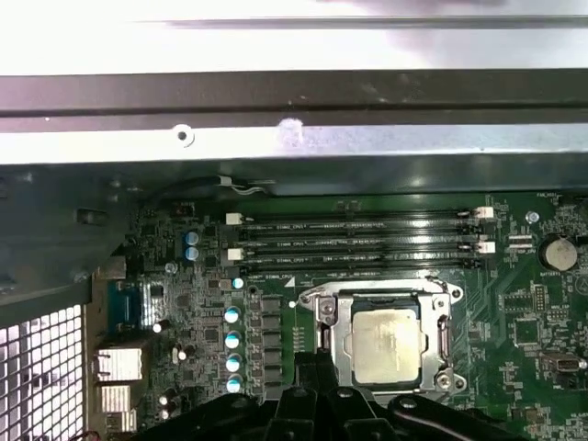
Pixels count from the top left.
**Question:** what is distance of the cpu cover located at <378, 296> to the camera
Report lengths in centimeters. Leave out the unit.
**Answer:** 22.2

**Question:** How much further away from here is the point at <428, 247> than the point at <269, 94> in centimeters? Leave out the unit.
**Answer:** 14.9

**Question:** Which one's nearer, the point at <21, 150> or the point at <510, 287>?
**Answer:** point at <21, 150>

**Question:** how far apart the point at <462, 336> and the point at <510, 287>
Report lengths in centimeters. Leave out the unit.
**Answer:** 4.4

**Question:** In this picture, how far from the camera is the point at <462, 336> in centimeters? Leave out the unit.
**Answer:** 22.6

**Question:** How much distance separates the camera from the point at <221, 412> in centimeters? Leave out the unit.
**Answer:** 10.2

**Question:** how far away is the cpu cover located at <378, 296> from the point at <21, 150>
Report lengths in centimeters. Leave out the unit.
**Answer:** 19.2

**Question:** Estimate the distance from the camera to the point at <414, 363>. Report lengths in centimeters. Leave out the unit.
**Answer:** 21.6

